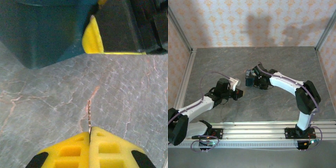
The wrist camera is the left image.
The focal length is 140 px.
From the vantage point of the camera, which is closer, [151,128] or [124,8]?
[124,8]

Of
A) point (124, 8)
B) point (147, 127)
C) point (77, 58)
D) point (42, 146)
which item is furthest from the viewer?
point (147, 127)

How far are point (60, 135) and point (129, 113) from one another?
139 millimetres

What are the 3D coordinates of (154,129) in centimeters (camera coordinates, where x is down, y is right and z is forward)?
(9.1, 14.3, 27.3)

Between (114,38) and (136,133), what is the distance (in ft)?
0.633

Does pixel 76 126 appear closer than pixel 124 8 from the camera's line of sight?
No

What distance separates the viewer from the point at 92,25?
13.5 centimetres

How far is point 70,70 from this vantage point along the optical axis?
230mm

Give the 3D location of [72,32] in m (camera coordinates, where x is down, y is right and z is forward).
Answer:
(-0.051, -0.011, 0.136)

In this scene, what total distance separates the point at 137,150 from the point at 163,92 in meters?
0.323

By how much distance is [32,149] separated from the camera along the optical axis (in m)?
0.164

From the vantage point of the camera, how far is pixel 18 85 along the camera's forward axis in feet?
0.599

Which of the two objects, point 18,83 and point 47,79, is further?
point 47,79

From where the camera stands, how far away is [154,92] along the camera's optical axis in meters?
0.317

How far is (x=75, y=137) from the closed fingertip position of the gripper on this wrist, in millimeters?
16

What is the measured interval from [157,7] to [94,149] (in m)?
0.099

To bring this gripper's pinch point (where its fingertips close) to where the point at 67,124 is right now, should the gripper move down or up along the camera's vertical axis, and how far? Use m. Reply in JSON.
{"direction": "down", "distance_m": 0.022}

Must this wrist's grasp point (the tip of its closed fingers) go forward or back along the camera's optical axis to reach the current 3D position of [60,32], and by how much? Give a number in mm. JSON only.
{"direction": "forward", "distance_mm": 32}

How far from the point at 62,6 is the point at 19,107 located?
0.422 feet

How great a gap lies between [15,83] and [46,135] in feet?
0.260

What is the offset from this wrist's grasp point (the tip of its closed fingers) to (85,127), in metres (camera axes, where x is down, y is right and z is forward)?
(0.030, -0.002, 0.112)

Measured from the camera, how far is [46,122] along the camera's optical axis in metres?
0.183

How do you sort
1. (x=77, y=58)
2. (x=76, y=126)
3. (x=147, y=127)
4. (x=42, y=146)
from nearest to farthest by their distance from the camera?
1. (x=42, y=146)
2. (x=76, y=126)
3. (x=77, y=58)
4. (x=147, y=127)

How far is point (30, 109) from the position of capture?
0.589 ft

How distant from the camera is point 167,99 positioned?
331mm

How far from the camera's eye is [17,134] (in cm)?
16.3

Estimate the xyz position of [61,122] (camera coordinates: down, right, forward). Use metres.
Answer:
(0.053, -0.031, 0.192)
